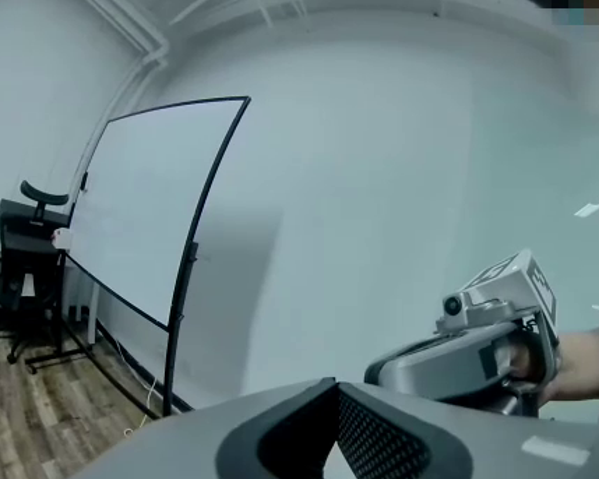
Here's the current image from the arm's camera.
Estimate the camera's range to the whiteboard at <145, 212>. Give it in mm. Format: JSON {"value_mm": 811}
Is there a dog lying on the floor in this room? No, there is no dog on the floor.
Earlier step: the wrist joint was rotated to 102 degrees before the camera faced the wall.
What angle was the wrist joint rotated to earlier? The wrist joint was rotated to 102 degrees.
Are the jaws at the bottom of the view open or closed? Slightly open
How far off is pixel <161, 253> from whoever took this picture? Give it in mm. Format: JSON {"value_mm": 740}
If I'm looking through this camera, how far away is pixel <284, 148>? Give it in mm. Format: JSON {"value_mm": 1221}
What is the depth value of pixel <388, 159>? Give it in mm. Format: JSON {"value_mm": 976}
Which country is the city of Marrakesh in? Morocco
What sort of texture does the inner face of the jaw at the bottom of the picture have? It has a dark, grid-like texture of small raised bumps or dimples.
